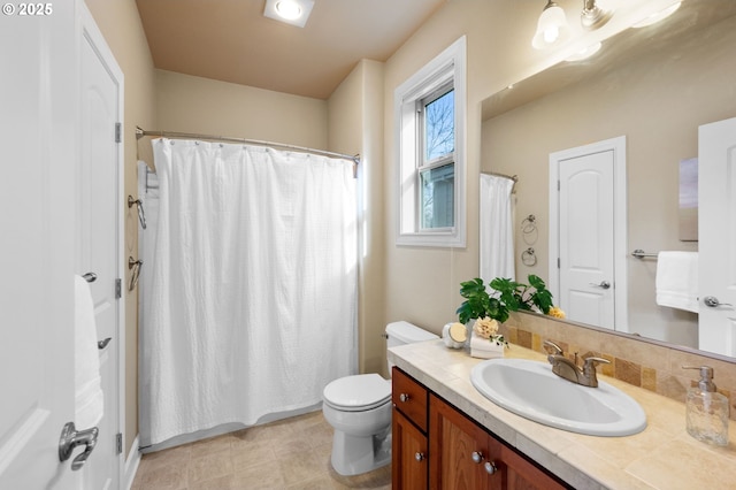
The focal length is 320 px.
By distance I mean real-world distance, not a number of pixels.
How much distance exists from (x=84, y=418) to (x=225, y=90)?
2.68 meters

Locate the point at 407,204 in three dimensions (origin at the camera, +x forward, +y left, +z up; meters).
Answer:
(2.23, -0.28, 0.29)

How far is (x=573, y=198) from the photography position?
1.22 meters

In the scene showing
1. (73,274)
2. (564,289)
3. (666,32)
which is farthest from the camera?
(564,289)

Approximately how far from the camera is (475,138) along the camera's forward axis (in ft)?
5.37

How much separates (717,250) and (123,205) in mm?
2296

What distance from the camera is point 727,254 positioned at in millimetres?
855

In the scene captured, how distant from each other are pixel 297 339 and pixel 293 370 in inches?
8.8

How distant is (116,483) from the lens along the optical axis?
4.92 ft

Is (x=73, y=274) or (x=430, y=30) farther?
(x=430, y=30)

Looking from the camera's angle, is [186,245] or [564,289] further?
[186,245]

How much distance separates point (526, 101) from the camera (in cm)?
139

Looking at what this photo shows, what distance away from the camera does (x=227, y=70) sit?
2.53 meters

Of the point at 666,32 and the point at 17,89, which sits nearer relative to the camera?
the point at 17,89

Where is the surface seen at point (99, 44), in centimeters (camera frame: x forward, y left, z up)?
(125, 106, 80)

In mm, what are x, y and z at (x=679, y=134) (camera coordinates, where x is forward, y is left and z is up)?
(944, -931, 332)

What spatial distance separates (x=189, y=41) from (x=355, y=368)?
267 centimetres

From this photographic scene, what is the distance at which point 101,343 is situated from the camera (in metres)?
1.28

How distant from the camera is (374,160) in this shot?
2439 millimetres

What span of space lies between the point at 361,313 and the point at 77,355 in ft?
6.09

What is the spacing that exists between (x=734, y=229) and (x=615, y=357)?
0.50 metres

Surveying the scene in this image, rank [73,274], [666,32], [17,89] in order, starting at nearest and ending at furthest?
1. [17,89]
2. [73,274]
3. [666,32]

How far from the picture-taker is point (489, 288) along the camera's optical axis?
1.55 m
